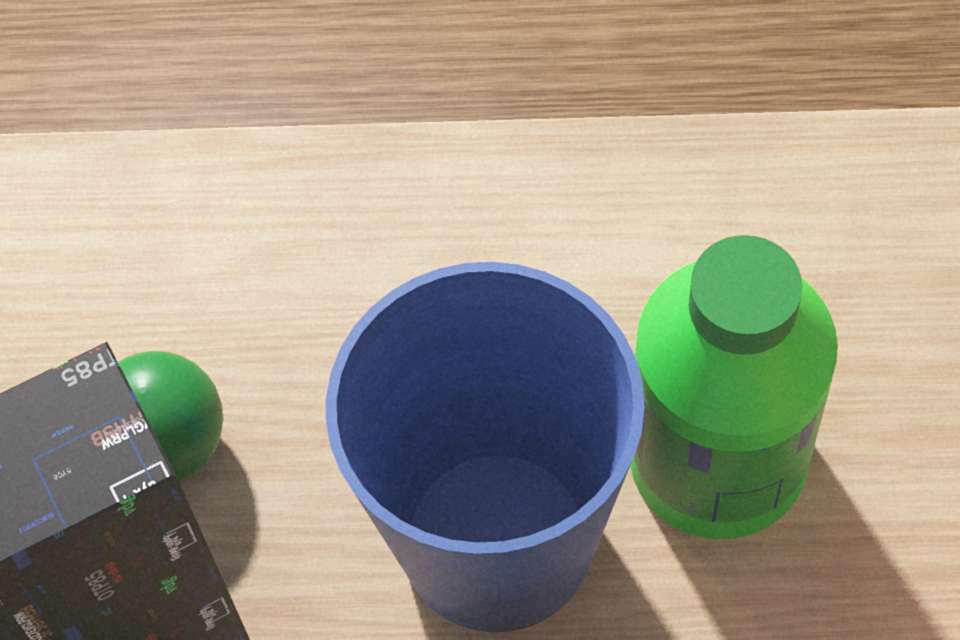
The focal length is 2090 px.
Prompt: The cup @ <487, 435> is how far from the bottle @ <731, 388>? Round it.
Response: Just about 4in.

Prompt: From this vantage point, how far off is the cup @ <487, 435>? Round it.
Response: 26in from the camera.

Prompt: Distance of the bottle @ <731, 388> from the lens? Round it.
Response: The bottle @ <731, 388> sits about 23in away.

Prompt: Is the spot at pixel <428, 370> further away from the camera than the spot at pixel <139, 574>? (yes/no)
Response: yes

